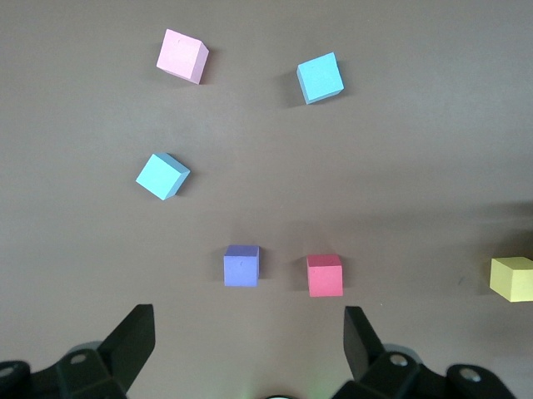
Suppose a robot labels objects in order along a horizontal pass, and the purple cube near [241, 258] gets a later label than the light blue block near [161, 176]. Did it start at the left or right?
Left.
A person stands across from the camera looking straight at it. To that person, is the purple cube near [241, 258] on the right or left side of the light blue block near [161, 176]?
Left.
If this photo were rotated a quarter turn anticlockwise, which part would the pink block near [184, 54] end up in, top or bottom?
Bottom.
